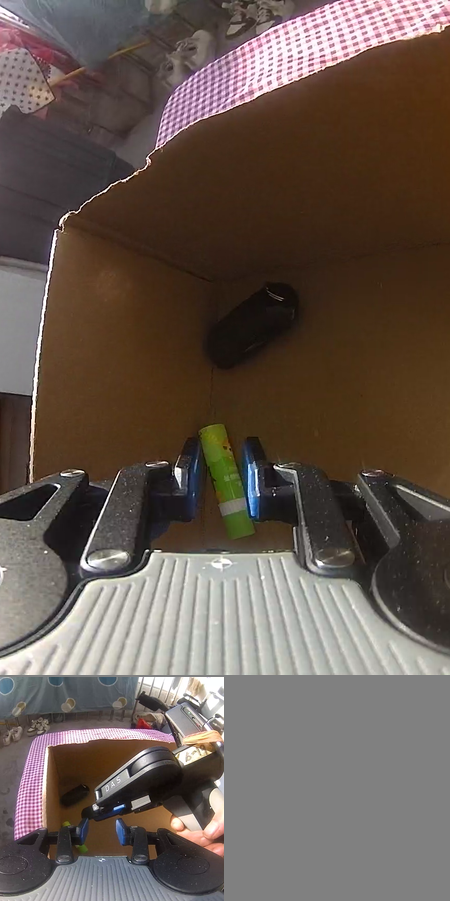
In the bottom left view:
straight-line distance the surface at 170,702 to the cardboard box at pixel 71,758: 181 centimetres
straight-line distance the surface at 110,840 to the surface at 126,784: 14 centimetres
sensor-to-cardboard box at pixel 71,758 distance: 21 centimetres
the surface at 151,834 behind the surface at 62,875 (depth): 5 centimetres
